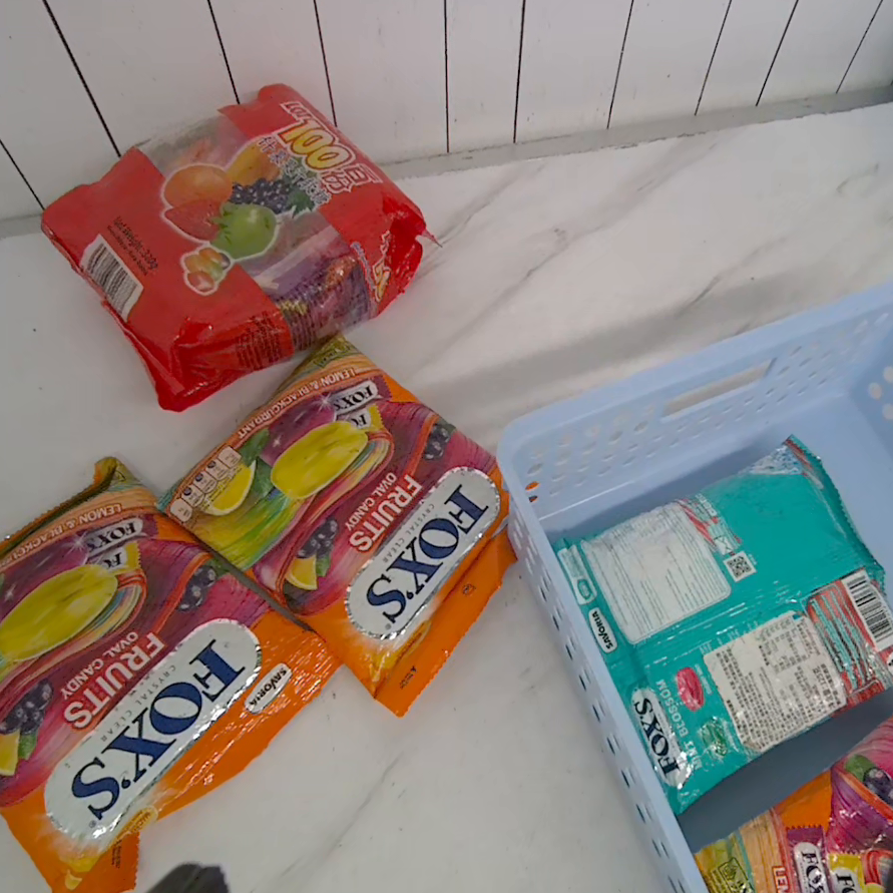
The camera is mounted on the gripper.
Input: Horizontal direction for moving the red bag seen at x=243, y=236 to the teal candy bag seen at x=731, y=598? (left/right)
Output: Right
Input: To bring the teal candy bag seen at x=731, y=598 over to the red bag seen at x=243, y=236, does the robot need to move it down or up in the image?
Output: Up
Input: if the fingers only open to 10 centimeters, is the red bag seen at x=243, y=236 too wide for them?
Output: Yep
